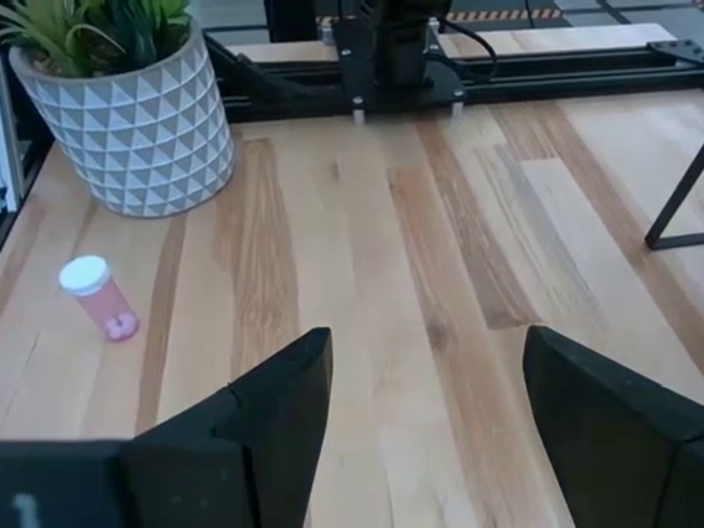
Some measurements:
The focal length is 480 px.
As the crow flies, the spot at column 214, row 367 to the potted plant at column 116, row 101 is 7.6 in.
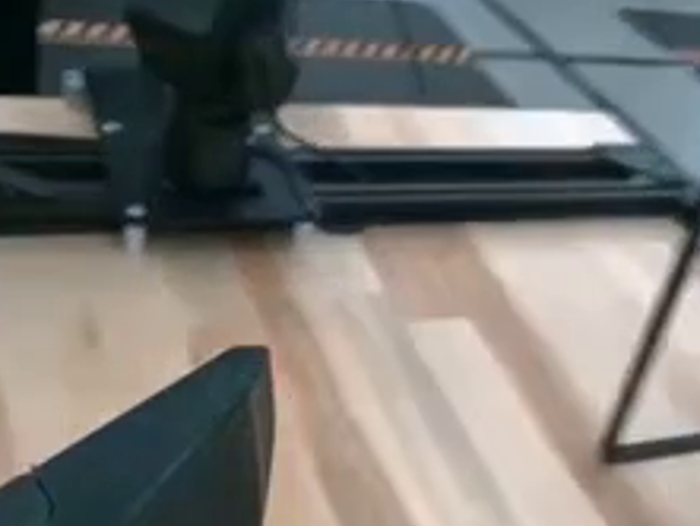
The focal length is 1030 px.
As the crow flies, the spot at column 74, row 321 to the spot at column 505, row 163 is 14.2 in.
